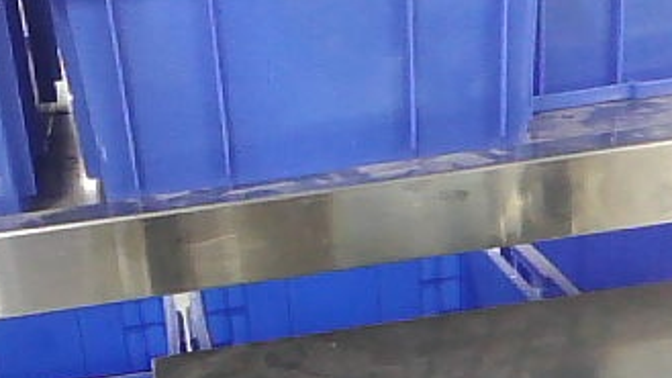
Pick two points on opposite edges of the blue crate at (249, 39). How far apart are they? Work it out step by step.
True size ≈ 31.7 cm
Edge pixels: (66, 61), (536, 6)
Size in the image = √((536 - 66)² + (61 - 6)²) = 473 px
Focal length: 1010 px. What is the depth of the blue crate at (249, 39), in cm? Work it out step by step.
Depth = focal length × true size / size in the image = 1010 × 31.7 / 473 = 67.7 cm
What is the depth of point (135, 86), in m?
0.676
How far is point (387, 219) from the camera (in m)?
0.662
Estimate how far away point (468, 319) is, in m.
0.678
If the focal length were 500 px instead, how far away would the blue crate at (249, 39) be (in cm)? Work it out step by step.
Depth = focal length × true size / size in the image = 500 × 31.7 / 473 = 33.5 cm
